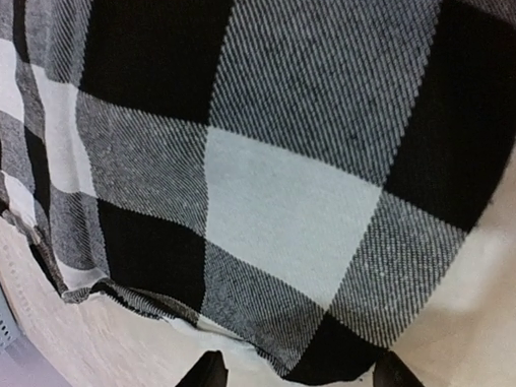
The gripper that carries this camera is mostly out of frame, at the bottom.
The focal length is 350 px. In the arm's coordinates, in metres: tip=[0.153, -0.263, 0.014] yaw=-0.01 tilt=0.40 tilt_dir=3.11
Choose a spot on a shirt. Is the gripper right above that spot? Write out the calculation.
Shirt: pixel (326, 353)
Where the gripper would land: (308, 353)
Error right in the picture ≈ 0.006 m
Error up in the picture ≈ 0.002 m
Picture right, in the arm's axes = (cos(yaw), sin(yaw)) = (cos(-0.01), sin(-0.01)) = (1.000, -0.010)
Picture up, in the arm's axes = (-sin(yaw), cos(yaw)) = (0.010, 1.000)
Move = error right * picture right + error up * picture up = 0.006 * (1.000, -0.010) + 0.002 * (0.010, 1.000) = (0.006, 0.002) m
Goal = tip + move = (0.153, -0.263) + (0.006, 0.002) = (0.159, -0.261) m
Distance to move = sqrt(0.006^2 + 0.002^2) = 0.006 m
Lined up (within 0.02 m)? 0.006 < 0.02, so yes
